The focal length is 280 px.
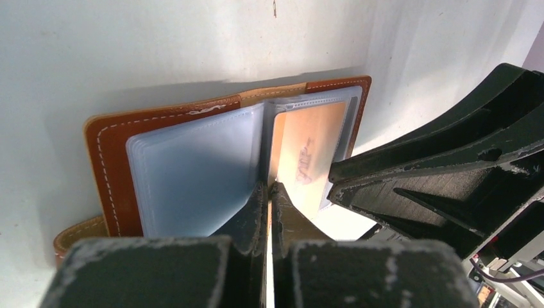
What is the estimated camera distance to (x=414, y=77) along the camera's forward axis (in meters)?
0.236

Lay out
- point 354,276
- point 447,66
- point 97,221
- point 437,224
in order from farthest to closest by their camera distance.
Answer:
1. point 447,66
2. point 437,224
3. point 97,221
4. point 354,276

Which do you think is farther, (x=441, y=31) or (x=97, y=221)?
(x=441, y=31)

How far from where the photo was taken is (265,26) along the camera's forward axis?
0.119 metres

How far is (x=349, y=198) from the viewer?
161mm

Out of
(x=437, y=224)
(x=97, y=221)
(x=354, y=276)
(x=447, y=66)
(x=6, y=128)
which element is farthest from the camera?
(x=447, y=66)

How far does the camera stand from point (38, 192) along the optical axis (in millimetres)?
88

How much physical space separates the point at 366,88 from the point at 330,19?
6.1 centimetres

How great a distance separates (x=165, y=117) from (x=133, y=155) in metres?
0.017

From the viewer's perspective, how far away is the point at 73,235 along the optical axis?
99 millimetres

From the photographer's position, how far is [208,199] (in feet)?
0.406

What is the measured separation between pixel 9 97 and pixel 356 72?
0.166m

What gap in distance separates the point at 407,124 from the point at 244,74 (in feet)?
0.672

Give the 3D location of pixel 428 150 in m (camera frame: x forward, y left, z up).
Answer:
(0.169, -0.096, 0.003)

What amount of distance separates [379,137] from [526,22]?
1.234ft

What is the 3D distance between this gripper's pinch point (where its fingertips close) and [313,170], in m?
0.035

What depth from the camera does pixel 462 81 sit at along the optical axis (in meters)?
0.328

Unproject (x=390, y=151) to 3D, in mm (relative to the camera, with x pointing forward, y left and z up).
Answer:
(172, -73, 2)

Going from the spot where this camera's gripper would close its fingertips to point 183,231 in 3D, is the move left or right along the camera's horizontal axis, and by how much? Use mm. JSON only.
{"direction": "left", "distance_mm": 38}

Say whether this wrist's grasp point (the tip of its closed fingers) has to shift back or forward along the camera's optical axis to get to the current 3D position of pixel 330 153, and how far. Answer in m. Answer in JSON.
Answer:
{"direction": "forward", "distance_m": 0.027}

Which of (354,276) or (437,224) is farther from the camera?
(437,224)

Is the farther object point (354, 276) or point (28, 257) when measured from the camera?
point (28, 257)

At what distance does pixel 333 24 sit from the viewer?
14.5 centimetres

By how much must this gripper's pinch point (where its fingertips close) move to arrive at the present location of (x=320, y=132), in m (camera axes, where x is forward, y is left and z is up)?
(0.009, -0.029, 0.031)

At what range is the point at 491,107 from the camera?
155 millimetres

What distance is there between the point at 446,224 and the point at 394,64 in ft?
0.387

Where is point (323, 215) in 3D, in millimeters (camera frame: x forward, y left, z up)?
(231, -42, -50)
